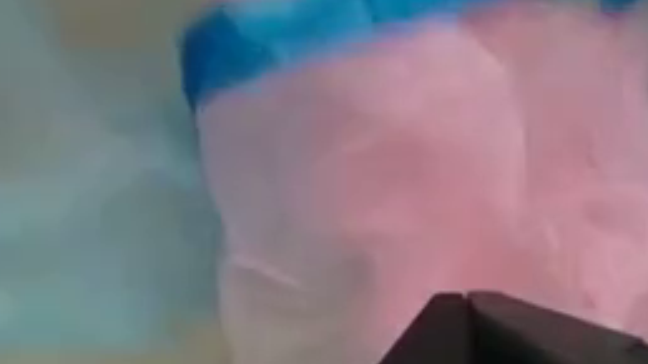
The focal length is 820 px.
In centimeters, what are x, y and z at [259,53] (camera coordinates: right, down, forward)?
(-1.8, -3.6, 23.4)

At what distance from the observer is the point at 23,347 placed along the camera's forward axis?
29.4 cm

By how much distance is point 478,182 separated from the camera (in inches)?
9.40

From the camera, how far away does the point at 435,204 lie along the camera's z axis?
234 mm

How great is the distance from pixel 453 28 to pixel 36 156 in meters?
0.142

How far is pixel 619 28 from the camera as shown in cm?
26.5

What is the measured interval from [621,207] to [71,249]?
188 mm

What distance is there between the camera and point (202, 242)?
28.9 cm

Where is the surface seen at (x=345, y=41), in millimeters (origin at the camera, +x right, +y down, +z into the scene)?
(7, -40, 231)

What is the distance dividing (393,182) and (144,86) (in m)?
0.091

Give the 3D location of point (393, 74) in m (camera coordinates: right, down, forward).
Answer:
(0.020, -0.031, 0.232)

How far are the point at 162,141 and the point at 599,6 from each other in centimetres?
15.1

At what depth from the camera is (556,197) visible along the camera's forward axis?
25.2cm

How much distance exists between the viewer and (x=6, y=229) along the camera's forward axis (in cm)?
28.5

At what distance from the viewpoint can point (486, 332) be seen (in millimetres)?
93

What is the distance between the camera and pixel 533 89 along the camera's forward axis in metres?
0.249
